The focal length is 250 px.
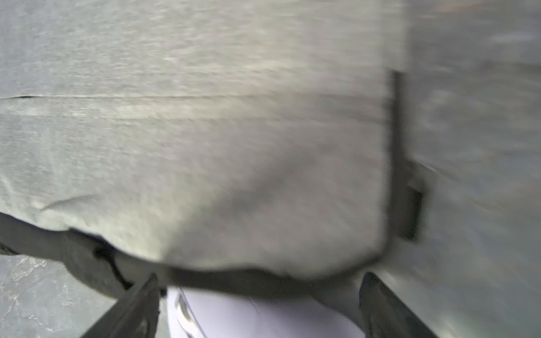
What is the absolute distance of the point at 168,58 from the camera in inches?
4.19

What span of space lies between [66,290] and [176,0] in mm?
218

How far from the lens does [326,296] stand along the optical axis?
12.1cm

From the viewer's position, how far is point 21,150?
0.599 ft

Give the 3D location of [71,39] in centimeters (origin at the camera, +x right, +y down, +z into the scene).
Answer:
(-11.4, -6.9, 13.1)

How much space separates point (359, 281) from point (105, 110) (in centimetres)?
14.5

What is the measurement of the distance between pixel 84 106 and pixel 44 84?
44mm

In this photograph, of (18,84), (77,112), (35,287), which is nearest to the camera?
(77,112)

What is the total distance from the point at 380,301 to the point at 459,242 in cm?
4.2

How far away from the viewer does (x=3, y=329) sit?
23.6 cm

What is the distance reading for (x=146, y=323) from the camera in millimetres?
87

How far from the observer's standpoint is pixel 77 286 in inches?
7.40

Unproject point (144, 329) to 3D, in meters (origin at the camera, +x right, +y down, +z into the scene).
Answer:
(-0.043, 0.050, 0.086)

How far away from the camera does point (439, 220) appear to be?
0.103m

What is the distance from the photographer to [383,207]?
0.108 meters

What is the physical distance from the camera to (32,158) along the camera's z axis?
0.588 feet

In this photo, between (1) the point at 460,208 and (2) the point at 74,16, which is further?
(2) the point at 74,16

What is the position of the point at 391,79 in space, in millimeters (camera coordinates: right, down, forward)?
(49, -34, 102)

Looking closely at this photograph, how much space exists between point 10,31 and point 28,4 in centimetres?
2.8

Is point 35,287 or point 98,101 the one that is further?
point 35,287

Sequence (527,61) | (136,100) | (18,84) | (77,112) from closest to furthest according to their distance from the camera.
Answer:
(527,61), (136,100), (77,112), (18,84)

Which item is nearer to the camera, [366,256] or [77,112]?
[366,256]
